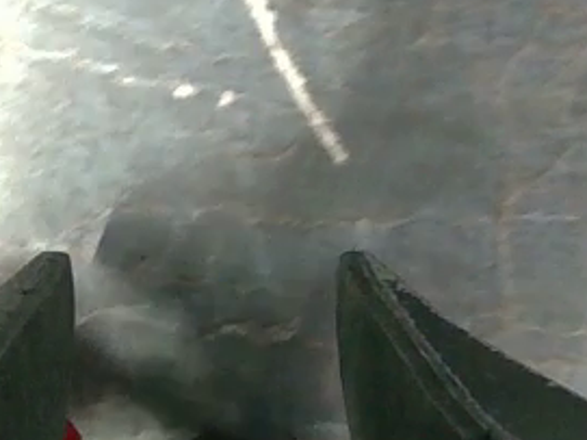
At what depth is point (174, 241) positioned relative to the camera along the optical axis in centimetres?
15.9

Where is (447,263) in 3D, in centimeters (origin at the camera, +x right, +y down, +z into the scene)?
(2.5, 0.7, 15.6)

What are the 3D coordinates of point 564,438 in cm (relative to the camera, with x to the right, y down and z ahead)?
(2.2, 1.7, 7.8)

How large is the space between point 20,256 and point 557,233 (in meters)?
0.090

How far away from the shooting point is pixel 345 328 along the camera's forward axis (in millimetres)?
136

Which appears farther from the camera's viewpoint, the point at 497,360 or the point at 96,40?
the point at 96,40

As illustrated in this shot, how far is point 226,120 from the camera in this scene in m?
0.151

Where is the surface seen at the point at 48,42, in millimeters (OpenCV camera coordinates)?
(-40, -29, 150)

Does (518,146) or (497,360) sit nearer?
(497,360)

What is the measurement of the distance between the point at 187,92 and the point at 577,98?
0.199 ft

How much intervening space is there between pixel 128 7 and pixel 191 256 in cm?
4.3

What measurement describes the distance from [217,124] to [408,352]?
0.063m

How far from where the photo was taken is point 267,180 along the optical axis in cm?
15.4

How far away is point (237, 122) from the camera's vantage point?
0.497ft

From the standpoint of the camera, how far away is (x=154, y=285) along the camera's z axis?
161mm

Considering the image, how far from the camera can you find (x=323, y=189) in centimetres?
15.4

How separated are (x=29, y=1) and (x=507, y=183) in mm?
82

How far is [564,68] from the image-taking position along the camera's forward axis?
14.6 centimetres

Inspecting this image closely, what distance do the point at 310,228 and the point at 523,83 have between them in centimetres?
4.1

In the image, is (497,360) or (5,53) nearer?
(497,360)

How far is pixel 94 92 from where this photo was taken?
15.2 cm
